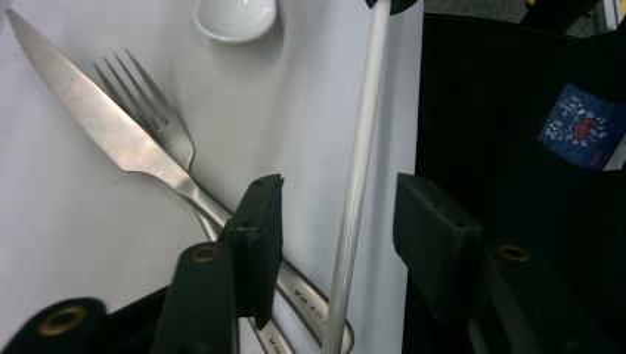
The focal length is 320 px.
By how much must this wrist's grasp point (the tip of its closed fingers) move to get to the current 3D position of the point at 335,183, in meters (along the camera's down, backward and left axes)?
(-0.004, -0.058, -0.003)

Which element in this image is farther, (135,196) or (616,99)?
(616,99)

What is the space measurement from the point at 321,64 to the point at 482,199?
5.28 inches

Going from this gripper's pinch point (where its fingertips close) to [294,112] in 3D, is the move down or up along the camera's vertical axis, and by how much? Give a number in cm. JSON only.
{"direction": "up", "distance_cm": 4.3}

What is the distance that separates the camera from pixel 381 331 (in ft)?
0.517

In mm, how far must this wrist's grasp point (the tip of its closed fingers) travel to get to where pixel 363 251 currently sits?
62

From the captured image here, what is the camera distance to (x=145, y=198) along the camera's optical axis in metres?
0.164

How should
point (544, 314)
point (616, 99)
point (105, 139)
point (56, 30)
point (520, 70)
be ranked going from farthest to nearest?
point (520, 70), point (616, 99), point (56, 30), point (105, 139), point (544, 314)

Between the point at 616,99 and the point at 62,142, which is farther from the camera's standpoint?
the point at 616,99

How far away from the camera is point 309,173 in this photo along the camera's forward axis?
0.563 feet

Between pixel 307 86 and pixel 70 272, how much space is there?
0.154 m

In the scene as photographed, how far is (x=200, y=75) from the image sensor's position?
179 mm

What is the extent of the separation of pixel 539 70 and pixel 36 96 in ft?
1.042

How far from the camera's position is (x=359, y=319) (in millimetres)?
158

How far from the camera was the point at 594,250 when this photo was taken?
0.183 metres

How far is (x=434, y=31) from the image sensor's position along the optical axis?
26.0 cm

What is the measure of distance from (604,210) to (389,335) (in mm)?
149

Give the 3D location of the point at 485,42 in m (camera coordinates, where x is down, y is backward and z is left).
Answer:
(-0.112, -0.263, -0.142)

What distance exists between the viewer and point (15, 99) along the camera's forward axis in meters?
0.170

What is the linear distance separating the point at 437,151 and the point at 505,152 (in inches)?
1.66

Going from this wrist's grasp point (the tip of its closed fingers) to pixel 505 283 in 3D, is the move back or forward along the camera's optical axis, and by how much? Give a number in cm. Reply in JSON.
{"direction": "back", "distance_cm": 5.4}

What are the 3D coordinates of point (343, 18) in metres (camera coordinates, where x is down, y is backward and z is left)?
(-0.096, -0.193, -0.018)

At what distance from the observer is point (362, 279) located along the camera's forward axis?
0.532ft

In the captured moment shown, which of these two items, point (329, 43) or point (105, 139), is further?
point (329, 43)

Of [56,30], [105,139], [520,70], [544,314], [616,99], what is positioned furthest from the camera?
[520,70]

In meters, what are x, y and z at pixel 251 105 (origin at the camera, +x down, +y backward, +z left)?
(-0.040, -0.178, 0.034)

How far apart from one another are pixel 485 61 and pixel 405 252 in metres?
0.221
